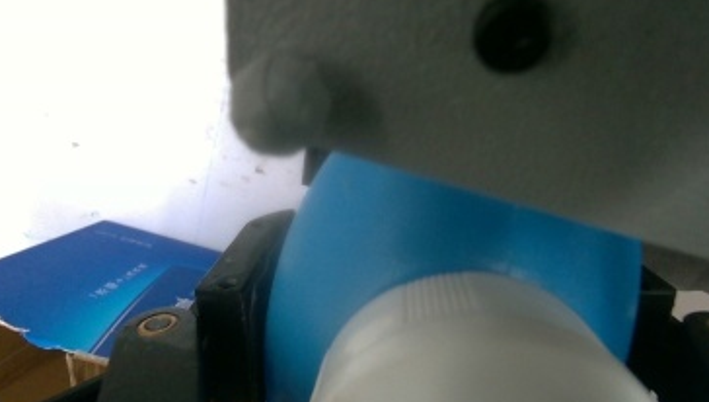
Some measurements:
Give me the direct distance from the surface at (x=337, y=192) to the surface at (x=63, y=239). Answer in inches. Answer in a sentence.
In the real scene, the surface at (x=337, y=192) and the surface at (x=63, y=239) are separated by 13.0 inches, point to point.
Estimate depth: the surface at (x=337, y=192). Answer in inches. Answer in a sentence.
The z-distance from the camera to the surface at (x=337, y=192) is 2.9 inches.
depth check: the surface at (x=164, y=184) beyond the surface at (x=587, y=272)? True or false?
True
